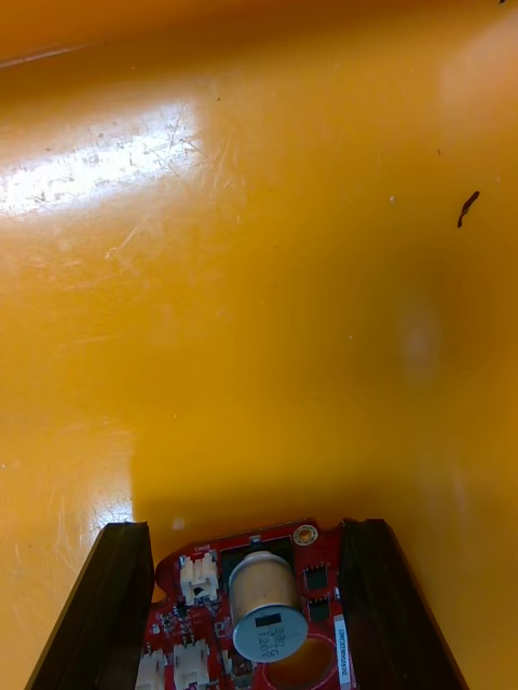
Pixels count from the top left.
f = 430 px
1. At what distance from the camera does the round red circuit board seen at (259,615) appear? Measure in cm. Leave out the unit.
8.8
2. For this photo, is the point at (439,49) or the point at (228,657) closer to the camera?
point at (439,49)
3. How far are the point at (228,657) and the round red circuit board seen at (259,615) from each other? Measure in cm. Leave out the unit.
2.6
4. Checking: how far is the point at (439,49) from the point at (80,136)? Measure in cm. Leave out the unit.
7.2
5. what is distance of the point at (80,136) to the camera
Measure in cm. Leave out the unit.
8.5
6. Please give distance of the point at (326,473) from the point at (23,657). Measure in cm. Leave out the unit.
10.7
